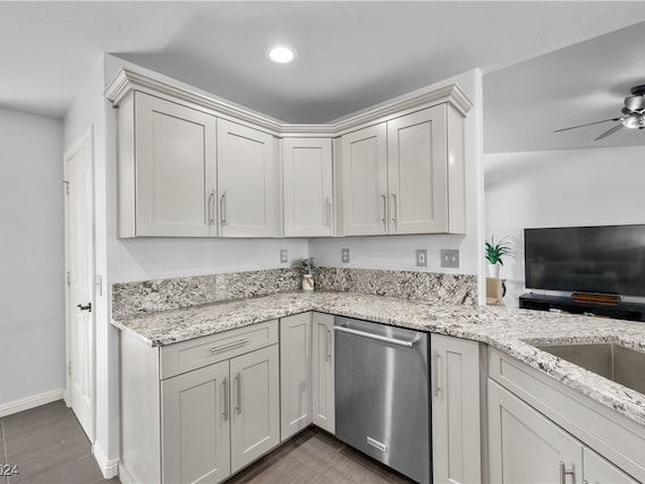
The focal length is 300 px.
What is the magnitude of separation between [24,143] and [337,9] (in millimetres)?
2719

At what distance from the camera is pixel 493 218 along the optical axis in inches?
184

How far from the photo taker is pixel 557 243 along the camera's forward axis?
4202 mm

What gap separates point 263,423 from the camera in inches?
70.4

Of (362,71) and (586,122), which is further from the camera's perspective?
(586,122)

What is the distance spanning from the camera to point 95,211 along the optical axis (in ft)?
6.20

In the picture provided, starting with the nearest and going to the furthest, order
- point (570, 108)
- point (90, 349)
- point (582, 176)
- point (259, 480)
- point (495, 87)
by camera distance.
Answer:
point (259, 480) < point (90, 349) < point (495, 87) < point (570, 108) < point (582, 176)

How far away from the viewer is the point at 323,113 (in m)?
2.79

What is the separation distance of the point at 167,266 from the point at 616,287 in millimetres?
5079

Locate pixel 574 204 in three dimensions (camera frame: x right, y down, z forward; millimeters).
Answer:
(3451, -515, 4249)

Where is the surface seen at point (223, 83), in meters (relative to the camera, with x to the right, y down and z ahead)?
(-0.72, -1.15, 2.20)

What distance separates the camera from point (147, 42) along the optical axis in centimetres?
171

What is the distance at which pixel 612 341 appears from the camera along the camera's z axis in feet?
4.34

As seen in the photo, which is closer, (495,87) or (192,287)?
(192,287)

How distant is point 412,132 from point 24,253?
10.4 feet

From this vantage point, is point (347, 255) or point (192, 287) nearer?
point (192, 287)

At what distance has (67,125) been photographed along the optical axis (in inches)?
99.5

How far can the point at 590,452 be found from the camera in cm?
95

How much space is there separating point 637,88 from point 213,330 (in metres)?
3.69

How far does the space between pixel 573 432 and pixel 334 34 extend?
6.74 feet

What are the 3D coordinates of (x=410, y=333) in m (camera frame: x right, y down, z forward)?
(0.47, 0.49, 1.62)

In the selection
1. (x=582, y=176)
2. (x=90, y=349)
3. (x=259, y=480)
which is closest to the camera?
(x=259, y=480)

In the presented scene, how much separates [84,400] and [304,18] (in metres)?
2.90
